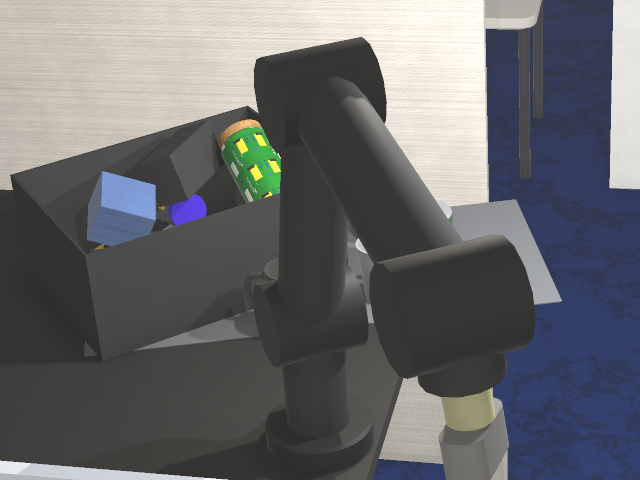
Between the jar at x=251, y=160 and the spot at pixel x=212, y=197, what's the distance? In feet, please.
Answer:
0.7
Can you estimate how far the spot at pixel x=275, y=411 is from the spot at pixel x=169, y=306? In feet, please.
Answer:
1.0
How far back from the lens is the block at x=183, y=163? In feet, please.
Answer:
7.8
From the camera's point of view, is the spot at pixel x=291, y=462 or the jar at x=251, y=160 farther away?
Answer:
jar at x=251, y=160
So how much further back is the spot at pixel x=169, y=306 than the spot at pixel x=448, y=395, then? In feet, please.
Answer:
2.9
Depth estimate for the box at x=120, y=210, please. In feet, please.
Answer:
7.5
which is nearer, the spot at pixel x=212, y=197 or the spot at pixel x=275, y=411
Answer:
spot at pixel x=275, y=411
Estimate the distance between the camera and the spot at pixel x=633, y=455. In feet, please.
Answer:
10.7
